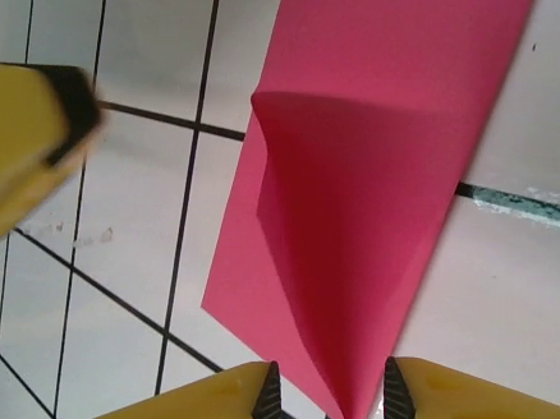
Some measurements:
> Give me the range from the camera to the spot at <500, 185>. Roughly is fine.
It's roughly 14 centimeters from the lens.
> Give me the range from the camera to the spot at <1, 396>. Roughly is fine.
It's roughly 39 centimeters from the lens.
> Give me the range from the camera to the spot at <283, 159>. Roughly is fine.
It's roughly 19 centimeters from the lens.
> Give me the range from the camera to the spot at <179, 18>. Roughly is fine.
It's roughly 24 centimeters from the lens.
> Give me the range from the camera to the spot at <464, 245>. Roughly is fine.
It's roughly 14 centimeters from the lens.
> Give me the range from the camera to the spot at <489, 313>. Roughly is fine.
It's roughly 14 centimeters from the lens.
